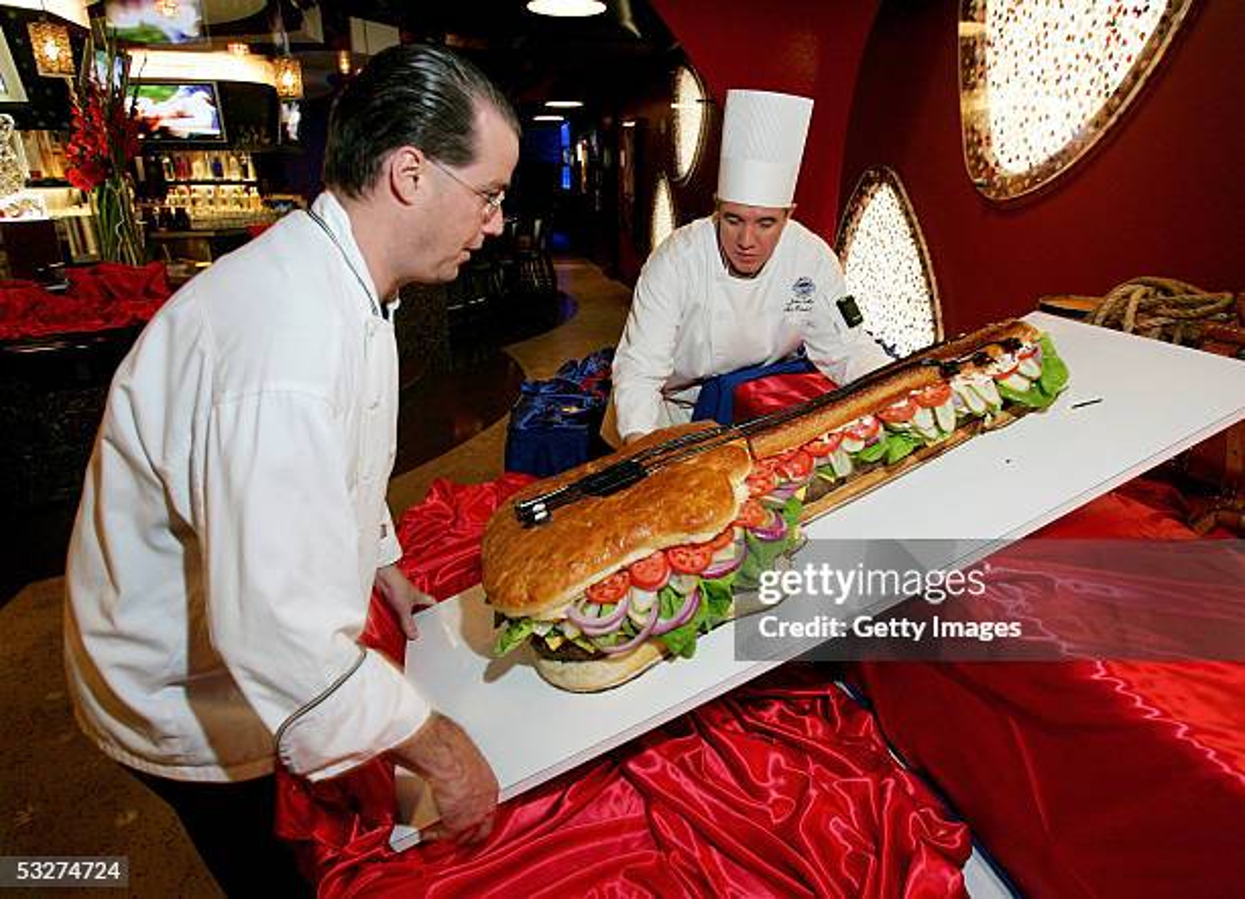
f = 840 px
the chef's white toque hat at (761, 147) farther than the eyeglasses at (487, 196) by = 98.0 centimeters
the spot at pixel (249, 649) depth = 79.3 centimeters
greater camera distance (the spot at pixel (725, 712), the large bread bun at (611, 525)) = the spot at pixel (725, 712)
